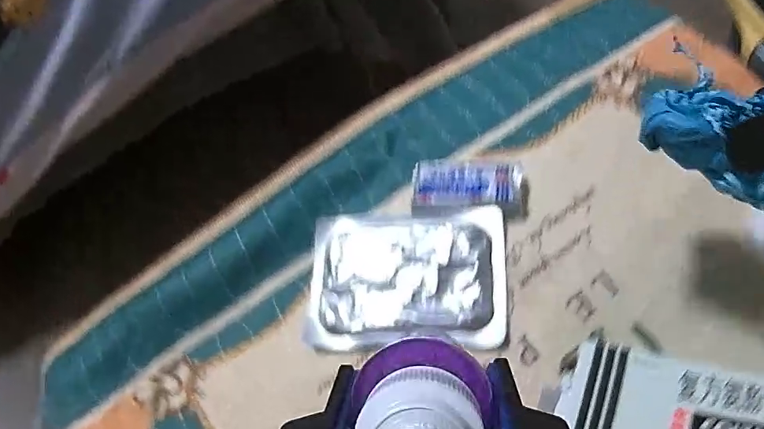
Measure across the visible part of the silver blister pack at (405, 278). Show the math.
Physical span ≈ 9.7 cm
Endpoints: (312, 280), (505, 277)
Span in the image = √((505 − 312)² + (280 − 277)²) = 193 px
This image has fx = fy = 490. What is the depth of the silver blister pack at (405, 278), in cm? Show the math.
Distance from the camera = focal length × physical span / span in the image = 490 × 9.7 / 193 = 24.6 cm
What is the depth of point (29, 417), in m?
0.491
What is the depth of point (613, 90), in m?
0.273
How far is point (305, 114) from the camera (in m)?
0.646
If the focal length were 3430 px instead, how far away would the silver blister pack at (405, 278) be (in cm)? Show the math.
Distance from the camera = focal length × physical span / span in the image = 3430 × 9.7 / 193 = 172.4 cm
